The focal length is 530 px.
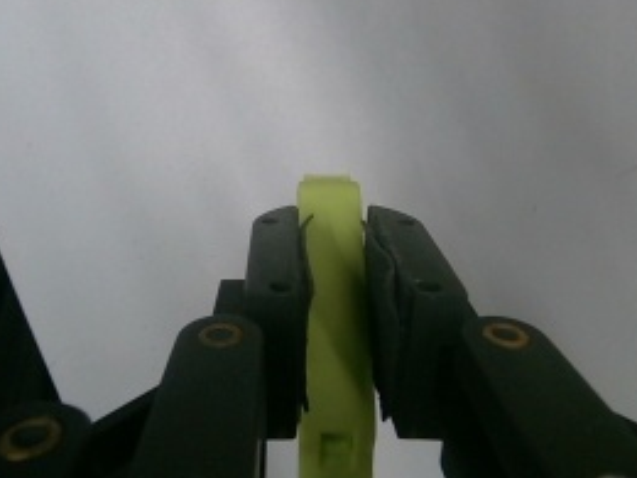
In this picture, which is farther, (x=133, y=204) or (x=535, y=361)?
(x=133, y=204)

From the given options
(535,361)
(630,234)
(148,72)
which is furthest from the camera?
(148,72)

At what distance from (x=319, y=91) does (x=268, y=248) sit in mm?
116

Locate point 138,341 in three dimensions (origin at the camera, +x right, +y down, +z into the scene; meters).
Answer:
(-0.067, 0.038, 0.193)

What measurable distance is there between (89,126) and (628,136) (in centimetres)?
19.2

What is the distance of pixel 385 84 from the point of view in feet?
0.623

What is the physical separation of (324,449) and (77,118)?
0.541 ft

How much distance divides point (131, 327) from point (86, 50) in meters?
0.109

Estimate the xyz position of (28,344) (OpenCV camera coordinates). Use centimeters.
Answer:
(-14.4, 5.2, 25.4)

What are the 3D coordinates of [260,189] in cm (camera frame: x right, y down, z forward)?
(-2.1, -1.8, 19.2)

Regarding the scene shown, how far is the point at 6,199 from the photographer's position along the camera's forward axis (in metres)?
0.202

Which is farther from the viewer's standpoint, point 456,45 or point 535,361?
point 456,45

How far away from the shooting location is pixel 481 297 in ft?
0.599

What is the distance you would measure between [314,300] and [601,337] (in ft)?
0.415

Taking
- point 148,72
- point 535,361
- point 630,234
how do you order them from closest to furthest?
point 535,361, point 630,234, point 148,72

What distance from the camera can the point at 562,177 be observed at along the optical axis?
0.182m

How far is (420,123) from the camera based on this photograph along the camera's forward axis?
18.8 cm

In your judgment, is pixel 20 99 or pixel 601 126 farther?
pixel 20 99

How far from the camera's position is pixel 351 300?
9.5 cm

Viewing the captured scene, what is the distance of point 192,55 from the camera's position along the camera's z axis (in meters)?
0.197

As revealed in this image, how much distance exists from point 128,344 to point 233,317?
0.135m

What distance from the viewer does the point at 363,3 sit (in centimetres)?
19.2

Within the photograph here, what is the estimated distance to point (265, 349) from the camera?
0.077 metres
